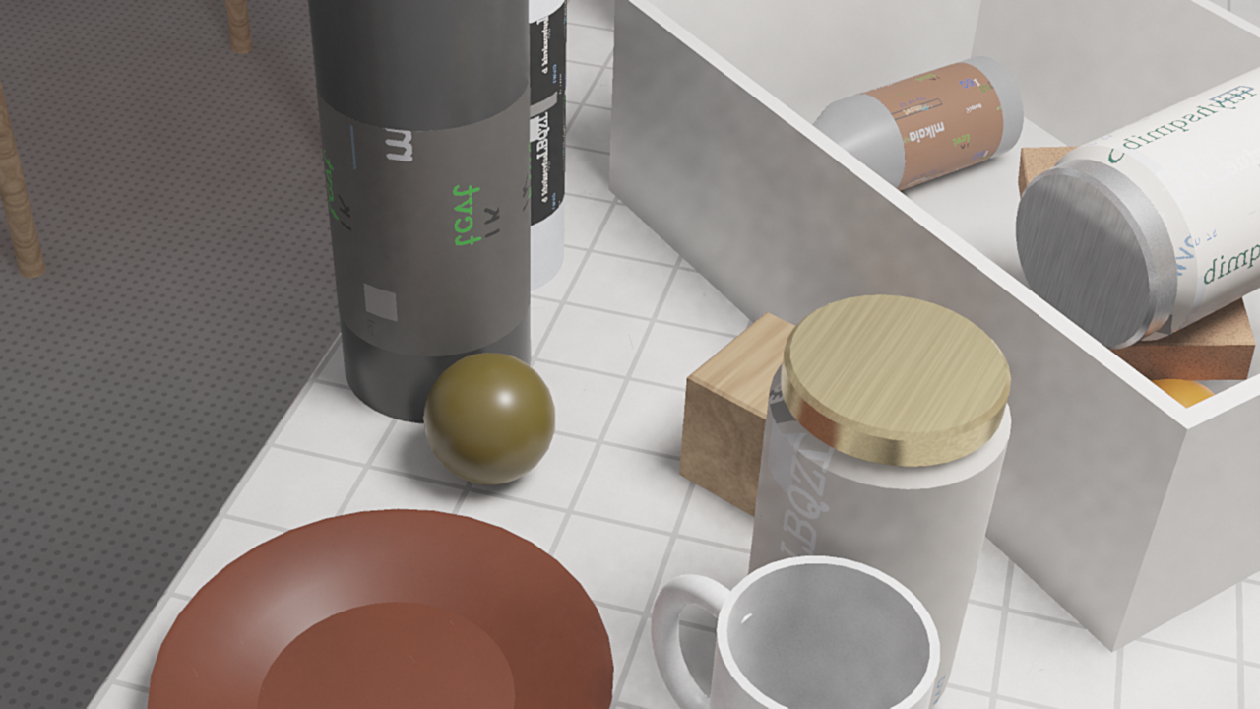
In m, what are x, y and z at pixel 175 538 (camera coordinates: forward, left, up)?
(1.524, 0.425, -0.172)

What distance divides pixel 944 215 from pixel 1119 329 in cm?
24.5

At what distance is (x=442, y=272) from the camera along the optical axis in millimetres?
687

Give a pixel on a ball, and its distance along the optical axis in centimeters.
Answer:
(489, 418), 67.4 centimeters

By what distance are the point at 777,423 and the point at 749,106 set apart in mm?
241

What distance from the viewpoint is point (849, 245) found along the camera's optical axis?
715mm

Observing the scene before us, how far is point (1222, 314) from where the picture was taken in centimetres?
68.3

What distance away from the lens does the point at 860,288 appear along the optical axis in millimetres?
718

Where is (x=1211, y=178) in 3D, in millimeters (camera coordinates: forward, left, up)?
(629, -224, 68)

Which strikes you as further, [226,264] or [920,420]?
[226,264]

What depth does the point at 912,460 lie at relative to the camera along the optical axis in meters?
0.523

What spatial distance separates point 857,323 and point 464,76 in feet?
0.614

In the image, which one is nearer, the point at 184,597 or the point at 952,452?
the point at 952,452

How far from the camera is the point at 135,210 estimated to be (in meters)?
1.932

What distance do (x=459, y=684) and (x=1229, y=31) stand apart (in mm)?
504

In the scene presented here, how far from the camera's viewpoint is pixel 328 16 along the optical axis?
0.625 metres

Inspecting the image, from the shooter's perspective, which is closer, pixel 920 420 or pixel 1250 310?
pixel 920 420

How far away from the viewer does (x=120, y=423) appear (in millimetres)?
1643
